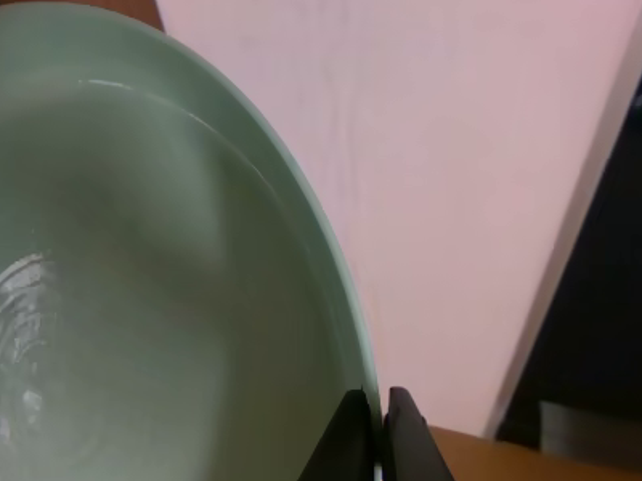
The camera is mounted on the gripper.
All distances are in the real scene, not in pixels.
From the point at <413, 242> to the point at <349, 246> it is 7.4 cm.
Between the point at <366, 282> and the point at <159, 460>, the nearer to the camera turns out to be the point at <159, 460>.
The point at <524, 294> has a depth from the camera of 54.5 cm.
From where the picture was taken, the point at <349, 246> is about 57.2 cm away.
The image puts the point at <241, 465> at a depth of 11.1 cm.
